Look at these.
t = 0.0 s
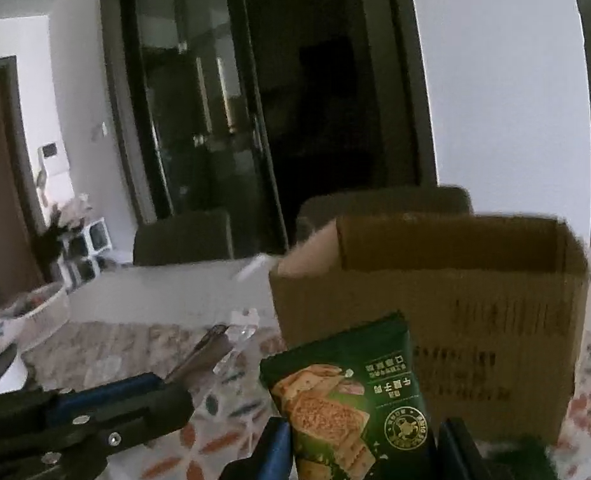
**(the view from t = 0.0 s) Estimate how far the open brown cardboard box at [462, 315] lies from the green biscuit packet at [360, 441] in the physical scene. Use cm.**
About 15.6 cm apart.

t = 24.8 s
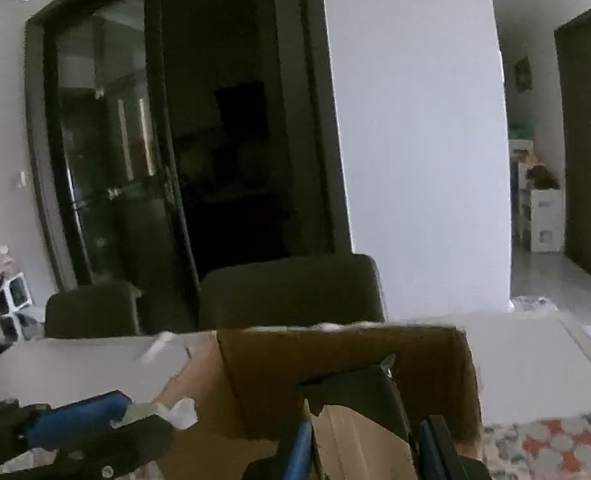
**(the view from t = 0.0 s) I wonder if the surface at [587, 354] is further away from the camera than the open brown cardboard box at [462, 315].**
Yep

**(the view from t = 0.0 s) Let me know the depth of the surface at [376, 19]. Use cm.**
The camera is 142.6 cm from the surface at [376, 19].

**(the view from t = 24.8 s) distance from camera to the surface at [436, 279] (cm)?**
139.7 cm or so.

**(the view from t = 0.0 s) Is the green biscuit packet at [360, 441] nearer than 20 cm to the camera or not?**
Yep

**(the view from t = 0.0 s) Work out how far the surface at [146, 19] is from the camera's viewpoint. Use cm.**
177.5 cm.

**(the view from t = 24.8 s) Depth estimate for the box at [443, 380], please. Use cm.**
Approximately 31.1 cm.

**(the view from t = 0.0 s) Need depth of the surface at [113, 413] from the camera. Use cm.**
Around 11.5 cm.

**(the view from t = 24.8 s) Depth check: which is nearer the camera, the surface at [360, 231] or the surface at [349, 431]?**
Closer: the surface at [349, 431]

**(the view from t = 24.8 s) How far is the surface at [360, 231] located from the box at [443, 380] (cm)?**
That's roughly 112.3 cm.

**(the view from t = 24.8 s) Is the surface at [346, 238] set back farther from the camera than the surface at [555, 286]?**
Nope

